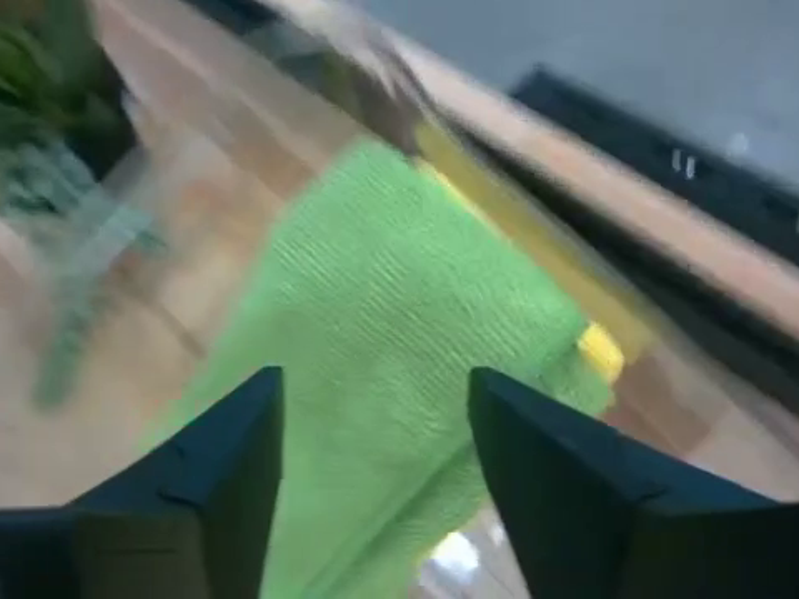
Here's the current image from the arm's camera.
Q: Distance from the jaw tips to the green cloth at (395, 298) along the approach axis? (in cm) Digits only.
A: 5.0
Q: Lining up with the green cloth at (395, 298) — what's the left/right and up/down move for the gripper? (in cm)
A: right: 0.5 / up: 0.1
